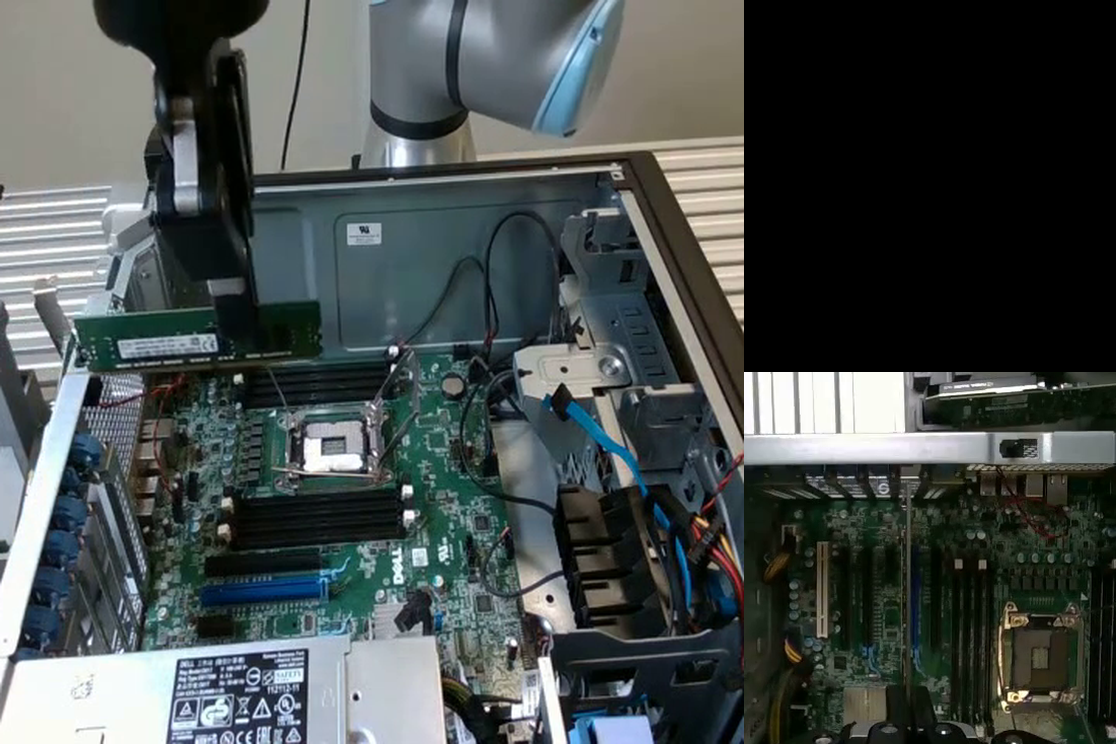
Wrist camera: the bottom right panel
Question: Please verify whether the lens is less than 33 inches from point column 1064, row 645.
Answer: Yes.

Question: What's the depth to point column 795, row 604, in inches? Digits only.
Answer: 13.8

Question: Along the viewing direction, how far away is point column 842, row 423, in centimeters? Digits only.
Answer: 36.9

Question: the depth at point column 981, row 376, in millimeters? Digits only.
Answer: 374

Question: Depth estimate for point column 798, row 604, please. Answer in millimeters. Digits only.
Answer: 352

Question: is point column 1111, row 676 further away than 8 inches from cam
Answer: Yes.

